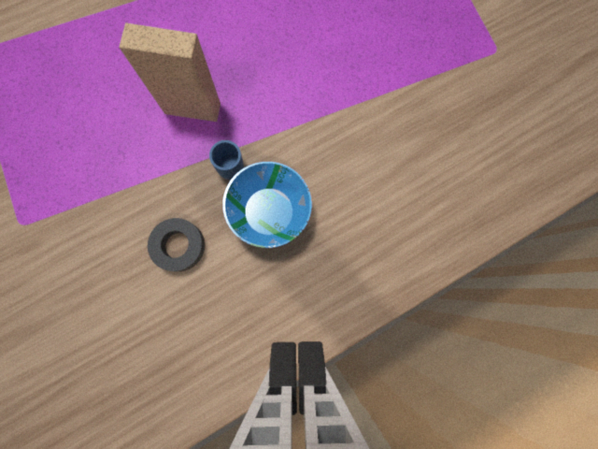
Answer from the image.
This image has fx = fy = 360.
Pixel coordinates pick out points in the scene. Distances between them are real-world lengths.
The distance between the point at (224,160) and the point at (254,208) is 7.3 centimeters.
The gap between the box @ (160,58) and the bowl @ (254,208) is 8.7 centimeters.
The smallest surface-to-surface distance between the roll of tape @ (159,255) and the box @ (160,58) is 13.5 centimeters.
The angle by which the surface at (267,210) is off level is 0°.
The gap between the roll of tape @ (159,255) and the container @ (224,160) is 6.8 centimeters.
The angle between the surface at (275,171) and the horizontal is 67°.
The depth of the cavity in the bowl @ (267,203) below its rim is 4.1 centimeters.
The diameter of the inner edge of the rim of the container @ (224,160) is 3.1 centimeters.
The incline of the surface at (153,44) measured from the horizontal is 0°.
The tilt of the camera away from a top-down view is 10°.
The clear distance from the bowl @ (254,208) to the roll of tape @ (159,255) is 4.2 centimeters.
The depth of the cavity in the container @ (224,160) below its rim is 3.7 centimeters.
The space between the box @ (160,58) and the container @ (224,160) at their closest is 4.5 centimeters.
